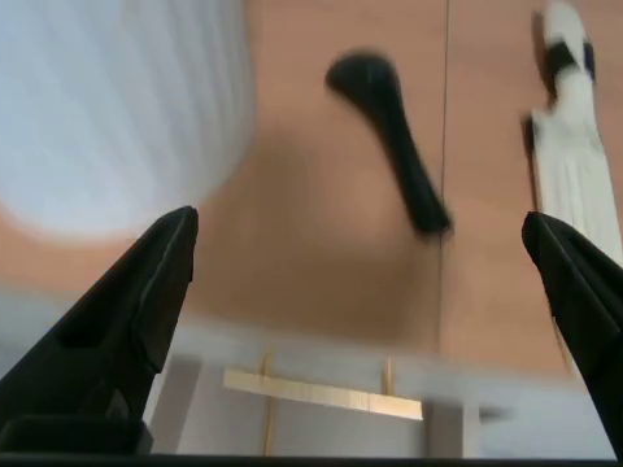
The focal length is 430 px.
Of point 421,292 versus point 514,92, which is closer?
point 421,292

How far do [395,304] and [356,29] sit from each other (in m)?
0.241

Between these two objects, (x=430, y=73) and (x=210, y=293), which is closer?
(x=210, y=293)

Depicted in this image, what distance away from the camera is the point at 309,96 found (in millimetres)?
298

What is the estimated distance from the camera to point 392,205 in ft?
0.819

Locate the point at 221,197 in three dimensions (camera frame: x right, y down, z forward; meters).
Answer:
(-0.051, -0.020, 0.247)

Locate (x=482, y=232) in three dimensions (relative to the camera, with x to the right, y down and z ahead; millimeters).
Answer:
(99, 0, 241)

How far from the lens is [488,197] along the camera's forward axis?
255 mm

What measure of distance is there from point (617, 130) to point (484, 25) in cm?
14.2

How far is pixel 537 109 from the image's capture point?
302 millimetres

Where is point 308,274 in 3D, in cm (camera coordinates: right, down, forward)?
(-0.1, 2.1, 22.4)

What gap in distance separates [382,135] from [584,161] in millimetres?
135

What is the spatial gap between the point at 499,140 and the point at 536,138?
2.5 centimetres

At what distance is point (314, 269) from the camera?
0.226m

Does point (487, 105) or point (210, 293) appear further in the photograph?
point (487, 105)

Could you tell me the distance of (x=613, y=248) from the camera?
0.242m

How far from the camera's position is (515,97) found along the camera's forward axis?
0.307 meters

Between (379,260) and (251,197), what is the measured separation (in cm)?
8.2

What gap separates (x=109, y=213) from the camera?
0.236 metres

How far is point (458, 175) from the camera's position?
0.858 ft

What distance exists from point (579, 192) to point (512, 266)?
0.077m
